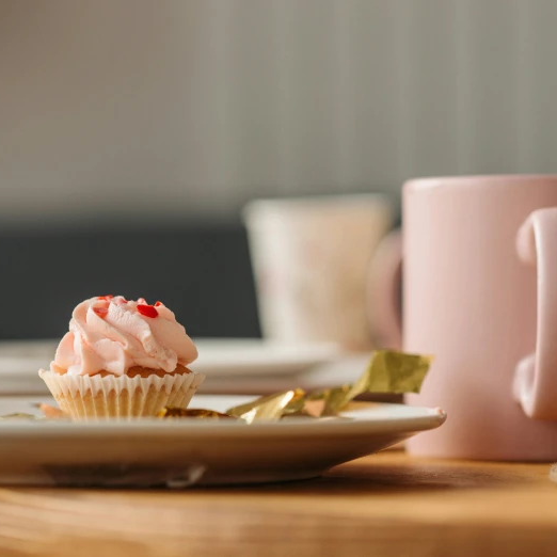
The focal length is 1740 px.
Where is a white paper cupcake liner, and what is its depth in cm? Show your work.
Pixel: (120, 395)
Opposite edges: (53, 395), (196, 388)
Size in pixels = √((196 − 53)² + (395 − 388)²) = 143 px
Real size ≈ 4.4 cm
Distance from the camera = focal length × real size ÷ size in pixels = 1740 × 4.4 ÷ 143 = 53.5 cm
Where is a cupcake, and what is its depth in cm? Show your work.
Pixel: (122, 362)
Opposite edges: (38, 372), (196, 351)
Size in pixels = √((196 − 38)² + (372 − 351)²) = 159 px
Real size ≈ 4.9 cm
Distance from the camera = focal length × real size ÷ size in pixels = 1740 × 4.9 ÷ 159 = 53.6 cm
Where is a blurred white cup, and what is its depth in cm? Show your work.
Pixel: (316, 265)
Opposite edges: (306, 341), (324, 196)
Size in pixels = √((324 − 306)² + (341 − 196)²) = 146 px
Real size ≈ 9.0 cm
Distance from the camera = focal length × real size ÷ size in pixels = 1740 × 9.0 ÷ 146 = 107.3 cm
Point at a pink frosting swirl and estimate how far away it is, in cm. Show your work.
Pixel: (122, 338)
Opposite edges: (61, 340), (188, 336)
Size in pixels = √((188 − 61)² + (340 − 336)²) = 127 px
Real size ≈ 3.9 cm
Distance from the camera = focal length × real size ÷ size in pixels = 1740 × 3.9 ÷ 127 = 53.4 cm
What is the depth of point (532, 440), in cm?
54.6
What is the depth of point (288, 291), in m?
1.068
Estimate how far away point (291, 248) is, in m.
1.073
